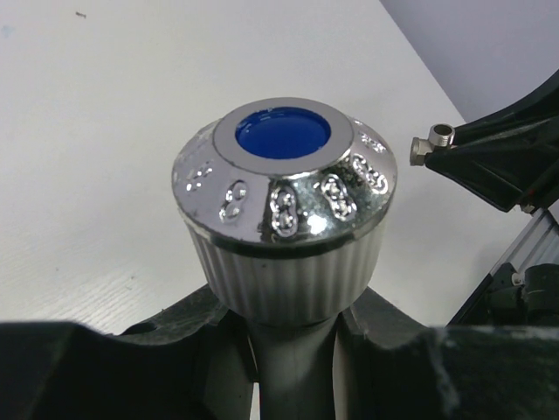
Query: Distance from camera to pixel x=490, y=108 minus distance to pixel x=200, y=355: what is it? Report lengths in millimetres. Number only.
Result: 682
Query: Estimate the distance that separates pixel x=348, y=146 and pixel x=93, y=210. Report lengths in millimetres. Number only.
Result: 410
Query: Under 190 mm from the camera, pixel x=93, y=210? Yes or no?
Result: No
